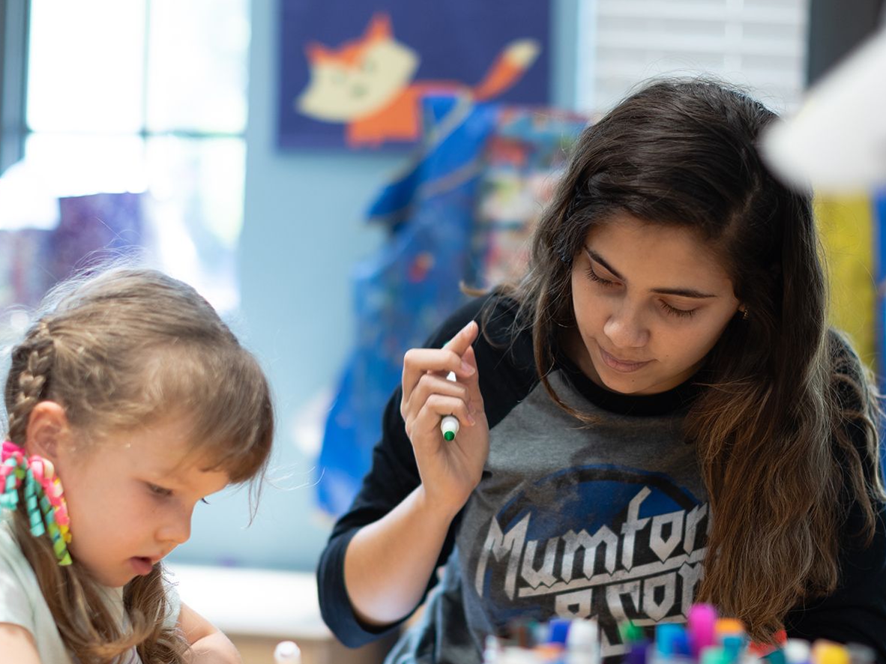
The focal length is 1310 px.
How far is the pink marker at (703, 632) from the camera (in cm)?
77.9
